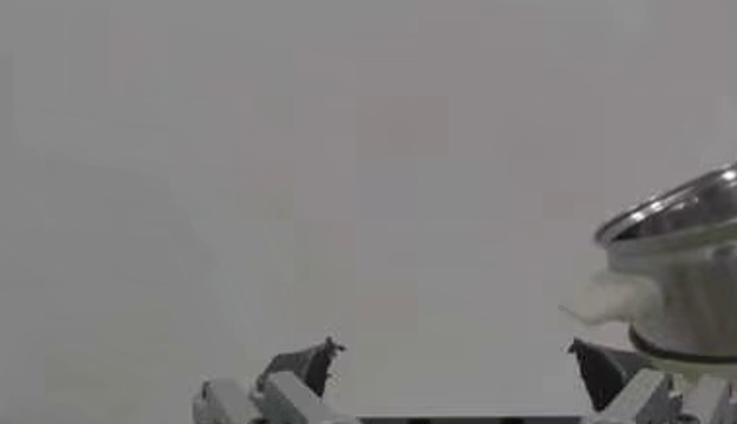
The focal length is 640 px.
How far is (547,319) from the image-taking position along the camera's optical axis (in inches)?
25.87

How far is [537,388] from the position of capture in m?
0.673

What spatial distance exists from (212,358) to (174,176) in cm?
20.1

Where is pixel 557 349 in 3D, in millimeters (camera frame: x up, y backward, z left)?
(-144, -659, -198)

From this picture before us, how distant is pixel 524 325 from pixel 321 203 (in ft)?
0.809

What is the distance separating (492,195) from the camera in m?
0.646

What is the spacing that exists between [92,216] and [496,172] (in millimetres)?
431

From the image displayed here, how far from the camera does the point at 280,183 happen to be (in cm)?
67.5

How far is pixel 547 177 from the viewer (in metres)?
0.636

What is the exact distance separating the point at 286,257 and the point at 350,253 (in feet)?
0.224

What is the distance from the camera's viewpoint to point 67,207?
709mm

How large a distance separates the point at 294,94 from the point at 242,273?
0.645 ft

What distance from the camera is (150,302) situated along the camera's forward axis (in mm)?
711

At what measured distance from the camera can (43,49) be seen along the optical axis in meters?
0.690

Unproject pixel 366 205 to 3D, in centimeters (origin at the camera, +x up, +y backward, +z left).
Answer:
(0.7, -66.6, 0.1)

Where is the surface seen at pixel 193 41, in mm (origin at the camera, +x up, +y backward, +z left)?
(174, -669, 178)

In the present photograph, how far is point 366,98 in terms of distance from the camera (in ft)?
2.138

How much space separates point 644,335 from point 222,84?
474 mm
